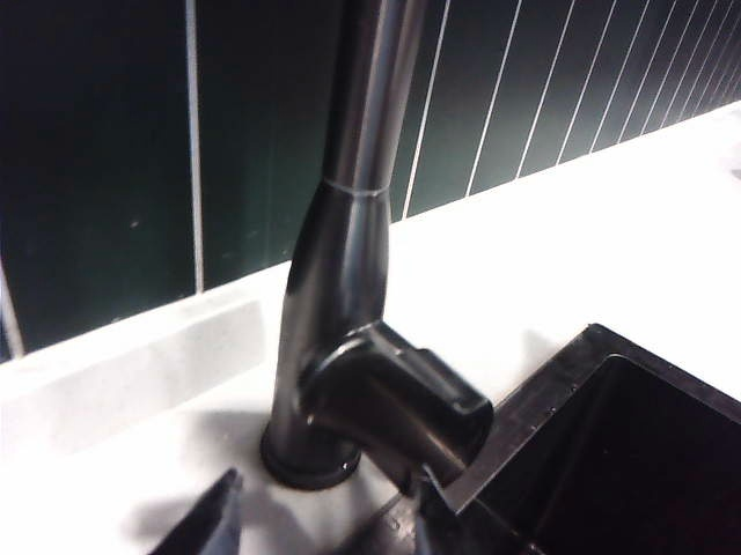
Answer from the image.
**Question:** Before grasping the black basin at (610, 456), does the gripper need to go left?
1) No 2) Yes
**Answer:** 1

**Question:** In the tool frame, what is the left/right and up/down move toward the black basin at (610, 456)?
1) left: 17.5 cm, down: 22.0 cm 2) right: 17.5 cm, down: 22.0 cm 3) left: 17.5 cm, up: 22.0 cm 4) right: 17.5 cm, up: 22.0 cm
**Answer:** 2

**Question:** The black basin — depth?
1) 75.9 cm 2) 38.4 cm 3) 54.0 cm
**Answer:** 2

